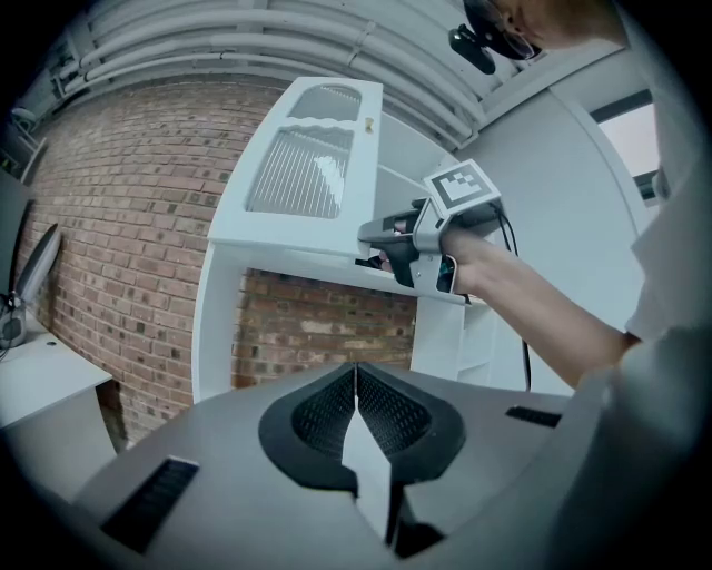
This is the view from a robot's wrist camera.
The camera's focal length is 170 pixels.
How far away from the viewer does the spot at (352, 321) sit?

Roughly 68.3 centimetres.

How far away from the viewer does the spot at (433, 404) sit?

Roughly 5.3 centimetres.

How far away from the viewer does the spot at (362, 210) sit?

Roughly 28.7 centimetres.

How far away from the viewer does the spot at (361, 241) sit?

Roughly 26.8 centimetres.

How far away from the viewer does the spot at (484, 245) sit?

Roughly 16.1 centimetres.

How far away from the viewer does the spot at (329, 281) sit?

Roughly 60.5 centimetres.

